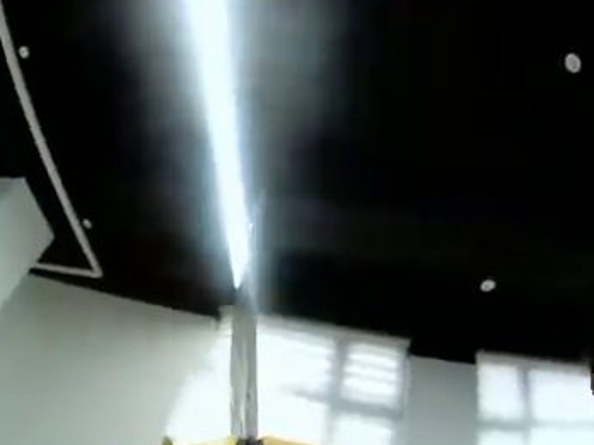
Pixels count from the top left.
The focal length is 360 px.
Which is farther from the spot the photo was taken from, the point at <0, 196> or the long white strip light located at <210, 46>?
the point at <0, 196>
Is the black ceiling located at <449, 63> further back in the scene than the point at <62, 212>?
no
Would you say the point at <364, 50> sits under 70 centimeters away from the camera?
no
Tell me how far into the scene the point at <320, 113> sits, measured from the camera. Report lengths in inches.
about 76.2 inches
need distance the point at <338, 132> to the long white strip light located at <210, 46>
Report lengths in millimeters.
about 835 millimeters
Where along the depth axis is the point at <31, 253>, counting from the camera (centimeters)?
about 245.9 centimeters
